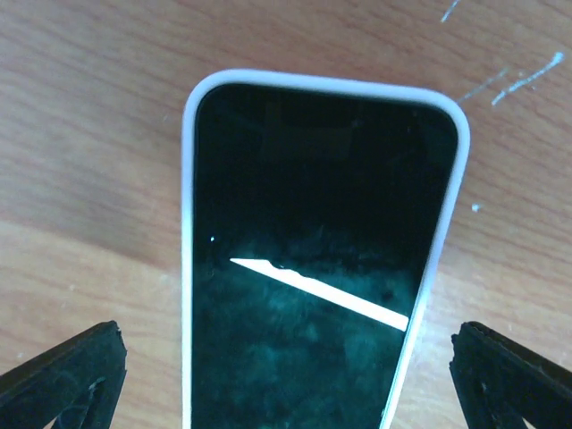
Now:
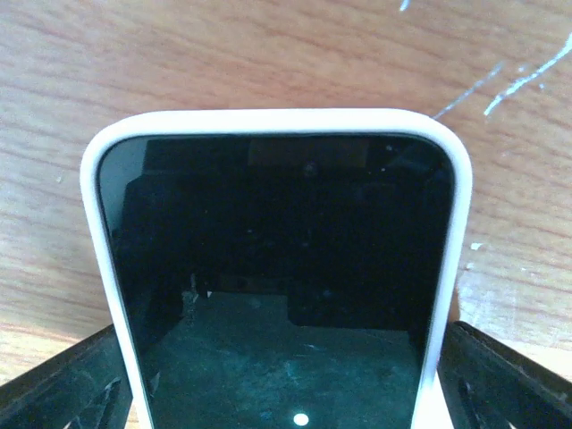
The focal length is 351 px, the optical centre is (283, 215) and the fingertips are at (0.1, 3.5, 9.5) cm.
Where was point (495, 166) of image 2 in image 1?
[497, 145]
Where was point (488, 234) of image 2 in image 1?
[486, 199]
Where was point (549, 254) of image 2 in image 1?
[528, 220]
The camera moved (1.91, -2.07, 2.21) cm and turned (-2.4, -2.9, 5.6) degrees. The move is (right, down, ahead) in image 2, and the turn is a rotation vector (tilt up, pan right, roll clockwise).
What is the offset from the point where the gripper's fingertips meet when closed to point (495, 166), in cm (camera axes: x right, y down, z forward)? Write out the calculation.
Match in image 1: (497, 145)
Lens distortion: small
Corrected for the turn = (497, 145) rotated by (2.4, 2.9, -5.6) degrees = (516, 105)
Disparity in y = 105 − 166 = -61 px
Pixels from centre = 105 − 215 = -110 px
Depth = (focal length × move down − pixels from centre × move ahead) ÷ disparity = (351 × (-2.07) − (-110) × 2.21) ÷ (-61) = (-726.57 − (-243.1)) ÷ (-61) = -483.47 ÷ (-61) = 7.9 cm
Right of the camera = (x − centre x) × depth ÷ focal length = (495 − 283) × 7.9 ÷ 351 = 4.8 cm
Down from the camera = (y − centre y) × depth ÷ focal length = (166 − 215) × 7.9 ÷ 351 = -1.1 cm
Offset = (right, down, depth) − fingertips = (4.8, -1.1, 7.9) − (0.1, 3.5, 9.5) = (4.7, -4.6, -1.6) cm
Would the fingertips close on that exact spot? no
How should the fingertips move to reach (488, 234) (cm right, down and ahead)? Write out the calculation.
Match in image 1: (486, 199)
Lens distortion: small
Corrected for the turn = (486, 199) rotated by (2.4, 2.9, -5.6) degrees = (508, 162)
Disparity in y = 162 − 234 = -72 px
Pixels from centre = 162 − 215 = -53 px
Depth = (focal length × move down − pixels from centre × move ahead) ÷ disparity = (351 × (-2.07) − (-53) × 2.21) ÷ (-72) = (-726.57 − (-117.13)) ÷ (-72) = -609.44 ÷ (-72) = 8.5 cm
Right of the camera = (x − centre x) × depth ÷ focal length = (488 − 283) × 8.5 ÷ 351 = 5.0 cm
Down from the camera = (y − centre y) × depth ÷ focal length = (234 − 215) × 8.5 ÷ 351 = 0.5 cm
Offset = (right, down, depth) − fingertips = (5.0, 0.5, 8.5) − (0.1, 3.5, 9.5) = (4.9, -3.0, -1.0) cm
Would the fingertips close on that exact spot? no
